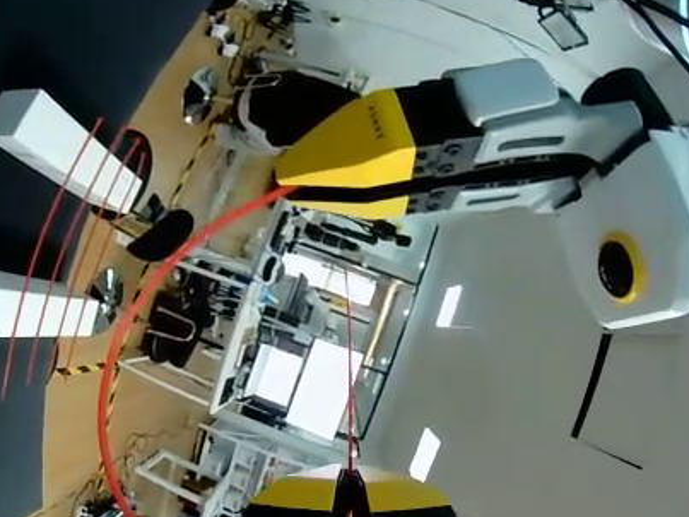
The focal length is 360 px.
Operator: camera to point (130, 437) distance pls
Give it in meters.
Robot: ~2.199 m
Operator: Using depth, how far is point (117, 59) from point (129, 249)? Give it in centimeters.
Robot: ~71.8 cm
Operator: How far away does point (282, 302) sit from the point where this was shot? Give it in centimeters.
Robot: ~337.1 cm
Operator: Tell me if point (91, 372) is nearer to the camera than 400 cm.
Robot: Yep
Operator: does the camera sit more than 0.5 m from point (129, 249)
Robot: Yep
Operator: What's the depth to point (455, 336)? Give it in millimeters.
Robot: ~4171 mm
